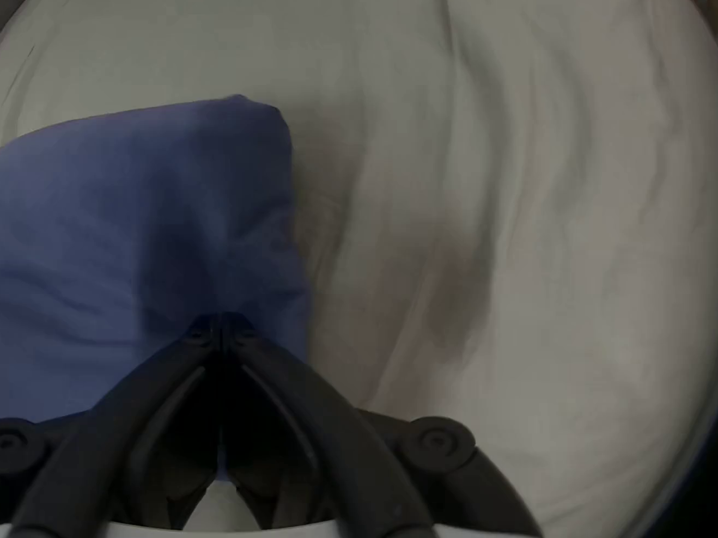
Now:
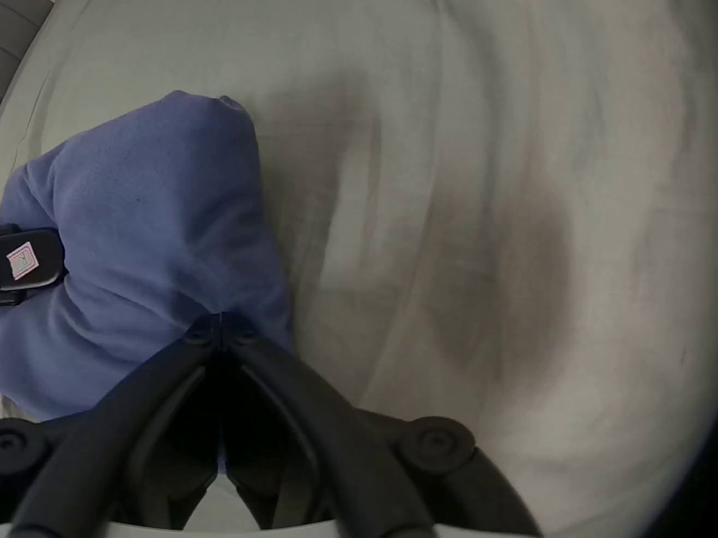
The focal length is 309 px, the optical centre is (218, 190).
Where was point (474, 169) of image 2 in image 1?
[475, 202]
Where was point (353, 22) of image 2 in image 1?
[374, 51]
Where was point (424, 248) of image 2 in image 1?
[429, 267]
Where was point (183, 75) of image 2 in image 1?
[191, 73]
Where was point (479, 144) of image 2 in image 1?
[481, 180]
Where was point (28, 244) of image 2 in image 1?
moved
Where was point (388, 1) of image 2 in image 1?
[408, 37]
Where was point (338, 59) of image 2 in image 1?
[358, 83]
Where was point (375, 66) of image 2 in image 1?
[393, 96]
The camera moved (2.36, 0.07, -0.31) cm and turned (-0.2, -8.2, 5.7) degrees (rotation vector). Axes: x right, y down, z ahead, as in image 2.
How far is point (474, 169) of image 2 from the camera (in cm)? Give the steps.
Match in image 1: (475, 202)
Lens distortion: too large to triangulate
Depth by eye ≈ 7.5 cm
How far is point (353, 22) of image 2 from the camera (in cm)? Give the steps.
Match in image 1: (374, 51)
Lens distortion: too large to triangulate
Depth by eye ≈ 11.6 cm
